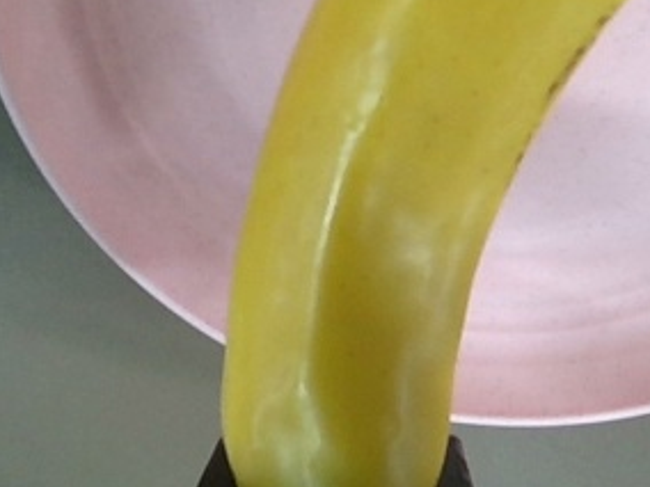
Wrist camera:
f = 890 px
**Range to the surface at (62, 35) (meters)? Number only.**
0.197

**Would the surface at (220, 170) be more than 0.1 m from the camera in this shot?**
yes

**Estimate the distance from the camera to the surface at (156, 222). Answer in meters. Number only.**
0.225

**how much behind the surface at (328, 332) is the surface at (616, 168)
Answer in meters. Number only.**
0.077

**Depth reading at the surface at (230, 344) (meters)? Number only.**
0.133

**In this picture, how far from the camera is the surface at (438, 69) (meters)? Number only.**
0.104

